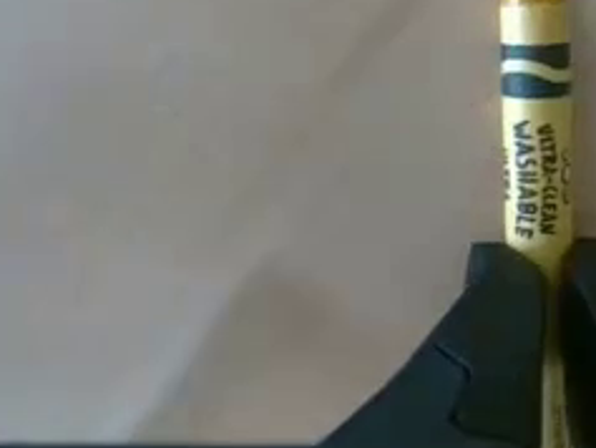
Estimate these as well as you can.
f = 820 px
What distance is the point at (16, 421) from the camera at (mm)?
113 mm
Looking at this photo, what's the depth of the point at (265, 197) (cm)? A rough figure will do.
10 cm
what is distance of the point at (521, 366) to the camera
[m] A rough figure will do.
0.07 m
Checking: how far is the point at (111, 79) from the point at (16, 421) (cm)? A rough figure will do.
4 cm
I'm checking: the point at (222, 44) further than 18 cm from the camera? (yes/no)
no
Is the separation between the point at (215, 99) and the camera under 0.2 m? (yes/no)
yes
